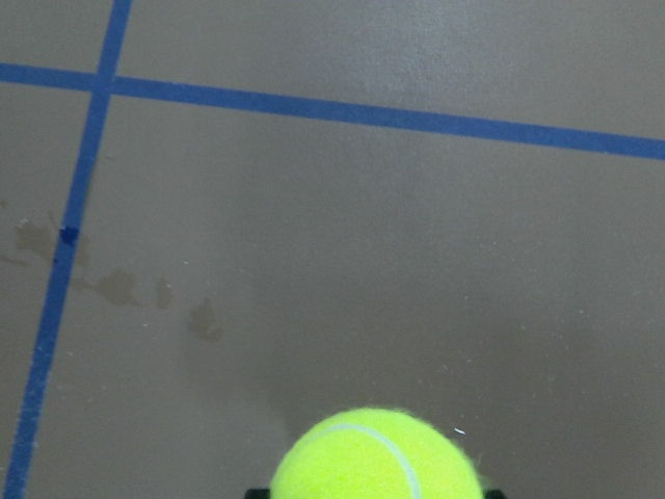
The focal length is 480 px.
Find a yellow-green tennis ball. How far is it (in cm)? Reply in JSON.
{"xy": [364, 452], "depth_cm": 12.9}
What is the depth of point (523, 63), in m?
0.258
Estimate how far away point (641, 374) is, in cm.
22.8
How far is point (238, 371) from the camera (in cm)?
24.1
